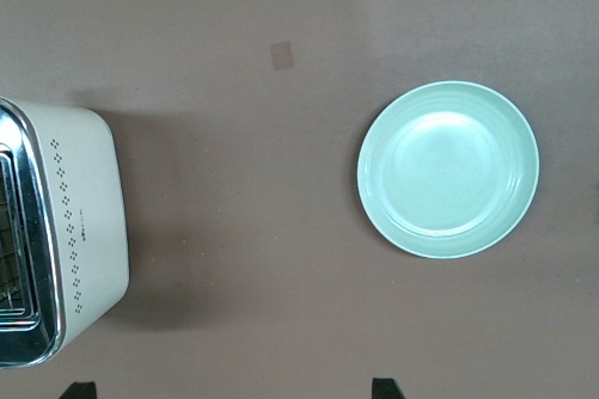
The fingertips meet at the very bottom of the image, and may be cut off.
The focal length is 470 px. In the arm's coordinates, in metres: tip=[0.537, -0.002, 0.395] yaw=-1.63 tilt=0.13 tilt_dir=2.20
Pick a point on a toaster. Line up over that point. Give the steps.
Toaster: at (32, 171)
Spot straight below the gripper: (291, 210)
Error right in the picture ≈ -0.209 m
Error up in the picture ≈ 0.065 m
Picture right, in the arm's axes = (cos(yaw), sin(yaw)) = (cos(-1.63), sin(-1.63)) = (-0.059, -0.998)
Picture up, in the arm's axes = (-sin(yaw), cos(yaw)) = (0.998, -0.059)
Move = error right * picture right + error up * picture up = -0.209 * (-0.059, -0.998) + 0.065 * (0.998, -0.059) = (0.077, 0.205) m
New position = tip + move = (0.537, -0.002) + (0.077, 0.205) = (0.614, 0.203) m
Distance to move = sqrt(0.077^2 + 0.205^2) = 0.219 m
Already lined up (within 0.02 m)? 0.219 >= 0.02, so no
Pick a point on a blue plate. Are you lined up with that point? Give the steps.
Blue plate: at (450, 155)
Spot straight below the gripper: (291, 210)
Error right in the picture ≈ 0.184 m
Error up in the picture ≈ 0.063 m
Picture right, in the arm's axes = (cos(yaw), sin(yaw)) = (cos(-1.63), sin(-1.63)) = (-0.059, -0.998)
Picture up, in the arm's axes = (-sin(yaw), cos(yaw)) = (0.998, -0.059)
Move = error right * picture right + error up * picture up = 0.184 * (-0.059, -0.998) + 0.063 * (0.998, -0.059) = (0.052, -0.187) m
New position = tip + move = (0.537, -0.002) + (0.052, -0.187) = (0.589, -0.189) m
Distance to move = sqrt(0.052^2 + (-0.187)^2) = 0.194 m
Lined up (within 0.02 m)? 0.194 >= 0.02, so no
